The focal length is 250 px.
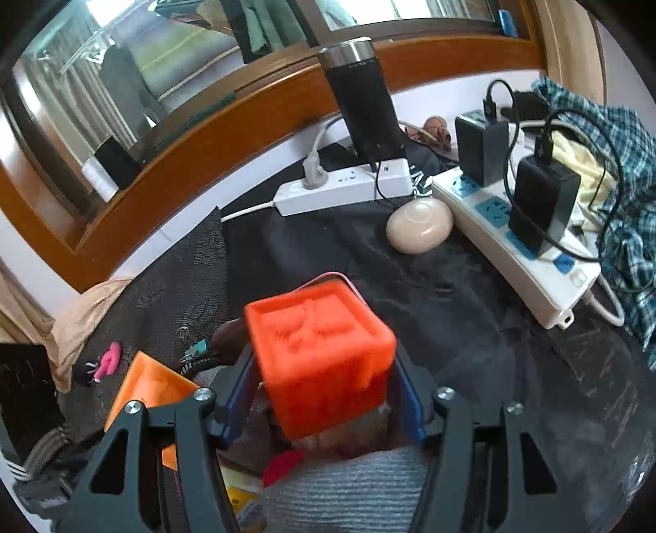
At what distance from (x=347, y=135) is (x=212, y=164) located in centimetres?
26.9

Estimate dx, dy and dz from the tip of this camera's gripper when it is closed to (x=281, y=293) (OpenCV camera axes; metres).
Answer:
(-0.044, -0.022, 0.132)

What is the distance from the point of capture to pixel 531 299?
0.468 ft

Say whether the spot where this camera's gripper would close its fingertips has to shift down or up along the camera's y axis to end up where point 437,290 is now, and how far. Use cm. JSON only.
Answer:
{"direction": "up", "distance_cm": 2.8}

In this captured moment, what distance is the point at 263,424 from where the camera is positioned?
0.432 ft

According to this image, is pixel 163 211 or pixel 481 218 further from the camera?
pixel 163 211

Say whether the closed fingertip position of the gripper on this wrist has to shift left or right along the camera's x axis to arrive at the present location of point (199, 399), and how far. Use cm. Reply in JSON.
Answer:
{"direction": "left", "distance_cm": 4.3}

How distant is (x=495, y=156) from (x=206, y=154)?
442mm

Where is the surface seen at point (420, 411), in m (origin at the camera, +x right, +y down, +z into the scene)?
(0.032, 0.043, 0.069)

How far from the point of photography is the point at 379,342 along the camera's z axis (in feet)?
0.30

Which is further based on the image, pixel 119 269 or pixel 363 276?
pixel 119 269

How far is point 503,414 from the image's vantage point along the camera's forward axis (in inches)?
2.37

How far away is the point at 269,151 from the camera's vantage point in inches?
16.84

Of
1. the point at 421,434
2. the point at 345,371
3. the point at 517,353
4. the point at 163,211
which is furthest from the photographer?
the point at 163,211

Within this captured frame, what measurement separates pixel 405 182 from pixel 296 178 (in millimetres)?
210

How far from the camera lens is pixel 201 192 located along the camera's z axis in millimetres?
430

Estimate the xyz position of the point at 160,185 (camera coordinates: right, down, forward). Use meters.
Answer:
(-0.306, -0.178, 0.380)

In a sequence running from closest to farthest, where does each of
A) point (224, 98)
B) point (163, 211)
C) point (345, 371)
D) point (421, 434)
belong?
1. point (421, 434)
2. point (345, 371)
3. point (224, 98)
4. point (163, 211)

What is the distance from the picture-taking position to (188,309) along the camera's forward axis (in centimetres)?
30.9

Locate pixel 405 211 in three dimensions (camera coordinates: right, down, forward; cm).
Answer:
(7.8, -6.5, 22.3)

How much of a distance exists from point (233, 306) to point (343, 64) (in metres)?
0.31

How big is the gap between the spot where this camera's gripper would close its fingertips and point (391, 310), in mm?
94

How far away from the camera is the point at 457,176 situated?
218 mm

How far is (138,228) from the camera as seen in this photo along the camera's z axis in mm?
412

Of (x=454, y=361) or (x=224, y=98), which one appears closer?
(x=454, y=361)

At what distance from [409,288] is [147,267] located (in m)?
0.54

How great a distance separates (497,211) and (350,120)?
20.6cm
